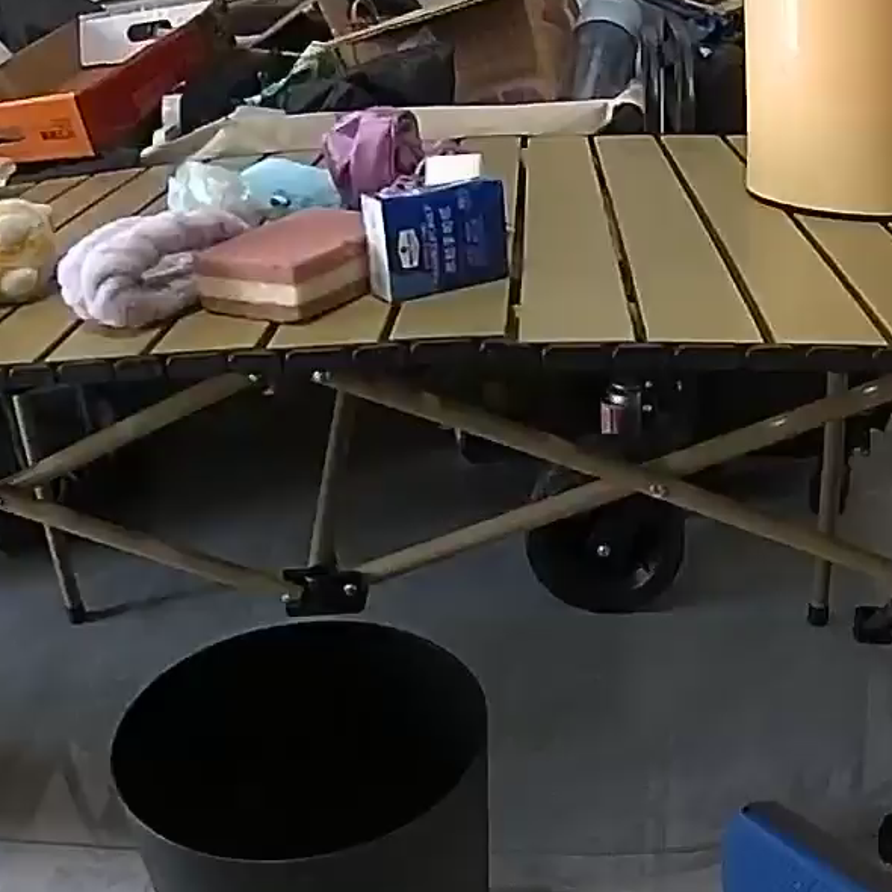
After rotating the photo 90 degrees counterclockwise, is the tissue pack higher or lower than the light-blue crumple?
A) lower
B) higher
B) higher
Which direction word would guide someone correctly about where the light-blue crumple is relative to the crumpled purple wrapper, left or right?
A) right
B) left
B) left
To centre the lilac cloth located at (145, 265) in the frame, would a right or left pan of the camera help?
A) right
B) left
B) left
Sharing only one half of the picture, right or left, which half would mostly leave out the pink sponge block located at (281, 265)?
A) left
B) right
B) right
